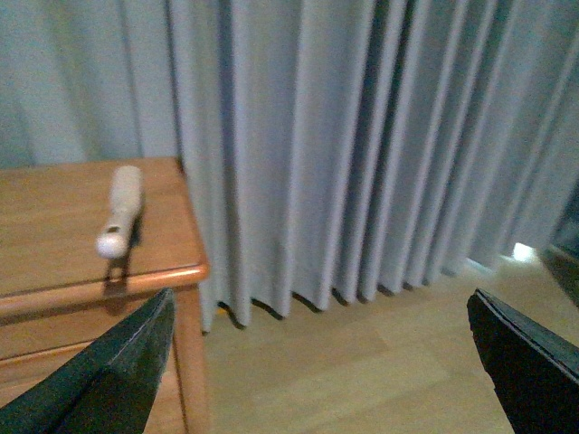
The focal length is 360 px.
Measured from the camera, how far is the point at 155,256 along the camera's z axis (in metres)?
0.46

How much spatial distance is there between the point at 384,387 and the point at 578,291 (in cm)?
90.3

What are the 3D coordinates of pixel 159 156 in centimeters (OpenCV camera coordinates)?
(-27.2, -13.5, 75.4)

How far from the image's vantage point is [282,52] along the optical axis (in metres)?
0.70

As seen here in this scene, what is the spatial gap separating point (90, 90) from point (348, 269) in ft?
2.54

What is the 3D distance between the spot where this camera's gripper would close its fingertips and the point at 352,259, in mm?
951

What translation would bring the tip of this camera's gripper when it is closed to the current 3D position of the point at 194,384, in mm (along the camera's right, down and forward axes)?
(-155, 230, 452)

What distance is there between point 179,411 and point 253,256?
0.44 meters

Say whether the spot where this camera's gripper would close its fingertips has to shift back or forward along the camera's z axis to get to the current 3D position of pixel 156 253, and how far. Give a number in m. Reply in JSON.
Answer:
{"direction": "forward", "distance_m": 0.359}

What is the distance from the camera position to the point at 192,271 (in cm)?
44.0

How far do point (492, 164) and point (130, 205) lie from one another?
98.3 centimetres

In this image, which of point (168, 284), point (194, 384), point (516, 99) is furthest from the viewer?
point (516, 99)

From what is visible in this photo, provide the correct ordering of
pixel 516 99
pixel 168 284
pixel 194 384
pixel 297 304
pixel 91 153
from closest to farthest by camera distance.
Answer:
pixel 168 284 → pixel 194 384 → pixel 91 153 → pixel 516 99 → pixel 297 304

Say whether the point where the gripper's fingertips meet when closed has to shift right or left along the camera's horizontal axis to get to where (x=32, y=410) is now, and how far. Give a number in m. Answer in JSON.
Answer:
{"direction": "left", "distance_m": 0.051}

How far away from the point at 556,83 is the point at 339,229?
2.211 feet

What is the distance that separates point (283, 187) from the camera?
0.85 m

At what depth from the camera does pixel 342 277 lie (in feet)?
3.57

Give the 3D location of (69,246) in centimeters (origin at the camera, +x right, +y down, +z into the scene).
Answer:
(-28.6, 3.3, 46.4)

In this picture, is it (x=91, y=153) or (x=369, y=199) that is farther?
(x=369, y=199)

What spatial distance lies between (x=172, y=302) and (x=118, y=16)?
27.25 inches

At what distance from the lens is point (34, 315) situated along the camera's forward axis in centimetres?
40.6

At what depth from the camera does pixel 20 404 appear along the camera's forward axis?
61 mm

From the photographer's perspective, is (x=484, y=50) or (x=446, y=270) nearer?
(x=484, y=50)

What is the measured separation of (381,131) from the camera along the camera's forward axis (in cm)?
85.5

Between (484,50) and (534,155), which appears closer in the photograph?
(484,50)

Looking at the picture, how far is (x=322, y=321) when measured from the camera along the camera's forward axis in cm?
108.5

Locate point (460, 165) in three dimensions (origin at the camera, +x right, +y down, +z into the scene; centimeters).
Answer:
(47.5, -15.6, 99.7)
